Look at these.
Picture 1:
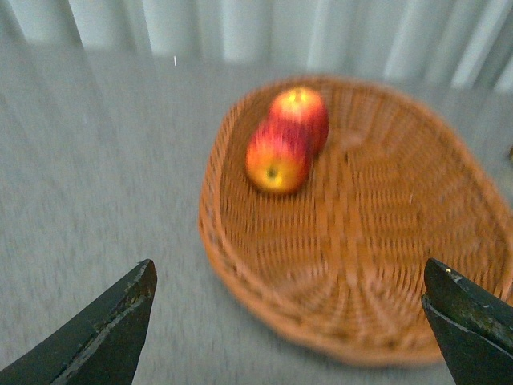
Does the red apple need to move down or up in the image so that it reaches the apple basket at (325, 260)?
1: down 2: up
1: down
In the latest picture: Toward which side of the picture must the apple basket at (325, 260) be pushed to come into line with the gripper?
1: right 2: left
2: left
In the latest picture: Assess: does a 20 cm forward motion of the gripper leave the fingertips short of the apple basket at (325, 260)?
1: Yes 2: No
2: No
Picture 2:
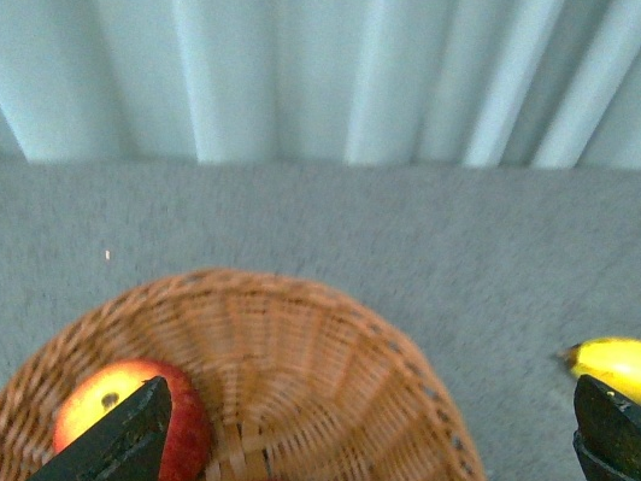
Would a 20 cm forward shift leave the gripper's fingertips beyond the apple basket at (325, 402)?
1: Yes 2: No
1: Yes
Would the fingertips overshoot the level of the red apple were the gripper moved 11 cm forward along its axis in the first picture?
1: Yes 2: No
2: No
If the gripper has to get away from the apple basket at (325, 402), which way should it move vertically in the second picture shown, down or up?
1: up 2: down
1: up
